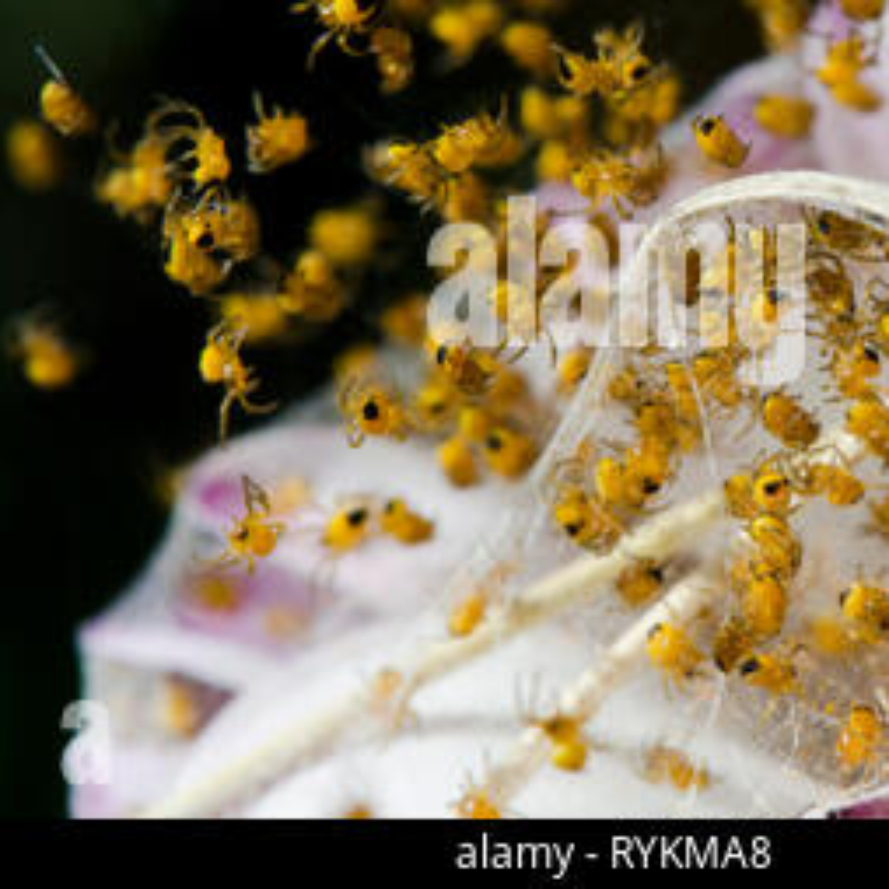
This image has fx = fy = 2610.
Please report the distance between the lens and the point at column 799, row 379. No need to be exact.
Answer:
Roughly 57 mm.
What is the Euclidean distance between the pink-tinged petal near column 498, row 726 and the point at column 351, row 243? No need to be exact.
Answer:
About 13 mm apart.
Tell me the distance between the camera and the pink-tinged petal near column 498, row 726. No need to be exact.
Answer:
It's about 61 mm away.
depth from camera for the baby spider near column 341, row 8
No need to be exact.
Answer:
Its depth is about 60 mm.
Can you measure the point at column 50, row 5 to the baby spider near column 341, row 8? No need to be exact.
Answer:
Around 13 mm.
